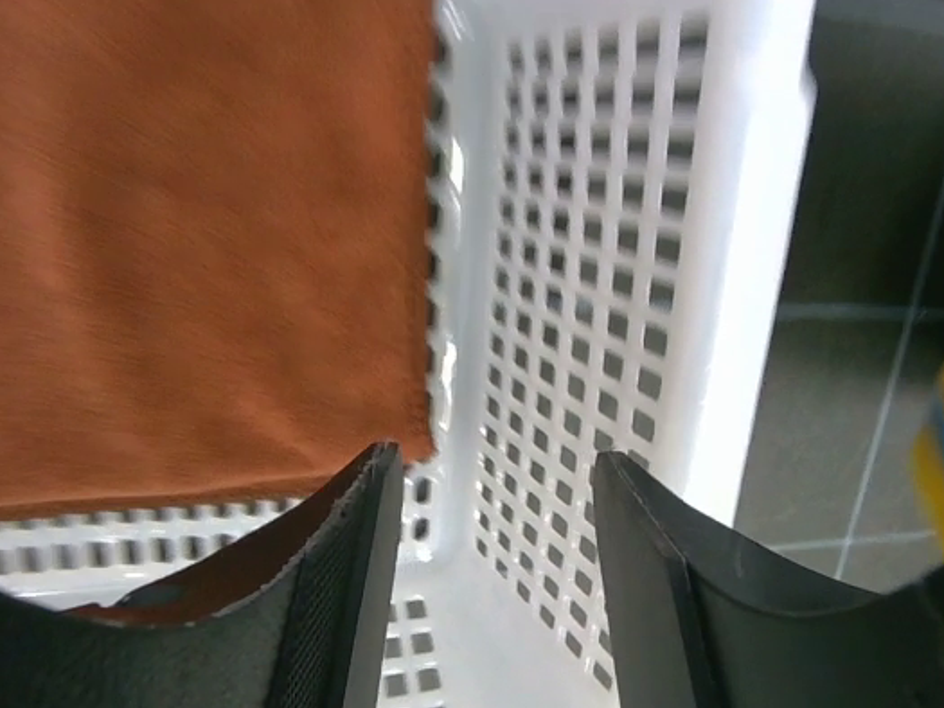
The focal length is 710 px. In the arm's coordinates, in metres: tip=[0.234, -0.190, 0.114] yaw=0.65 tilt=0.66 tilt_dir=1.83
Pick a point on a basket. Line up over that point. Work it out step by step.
Basket: at (624, 90)
Spot straight below the gripper: (427, 373)
Error right in the image ~ 0.039 m
Error up in the image ~ 0.080 m
Image right, in the arm's axes = (cos(yaw), sin(yaw)) = (cos(0.65), sin(0.65)) = (0.796, 0.605)
Image up, in the arm's axes = (-sin(yaw), cos(yaw)) = (-0.605, 0.796)
Move = error right * image right + error up * image up = 0.039 * (0.796, 0.605) + 0.080 * (-0.605, 0.796) = (-0.017, 0.087) m
New position = tip + move = (0.234, -0.190) + (-0.017, 0.087) = (0.217, -0.103) m
Distance to move = sqrt((-0.017)**2 + 0.087**2) = 0.089 m
Already lined up (within 0.02 m)? 0.089 >= 0.02, so no
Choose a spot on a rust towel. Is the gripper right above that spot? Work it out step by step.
Rust towel: at (180, 198)
Spot straight below the gripper: (427, 373)
Error right in the image ~ -0.065 m
Error up in the image ~ 0.055 m
Image right, in the arm's axes = (cos(yaw), sin(yaw)) = (cos(0.65), sin(0.65)) = (0.796, 0.605)
Image up, in the arm's axes = (-sin(yaw), cos(yaw)) = (-0.605, 0.796)
Move = error right * image right + error up * image up = -0.065 * (0.796, 0.605) + 0.055 * (-0.605, 0.796) = (-0.085, 0.004) m
New position = tip + move = (0.234, -0.190) + (-0.085, 0.004) = (0.149, -0.186) m
Distance to move = sqrt((-0.085)**2 + 0.004**2) = 0.085 m
Lined up (within 0.02 m)? 0.085 >= 0.02, so no
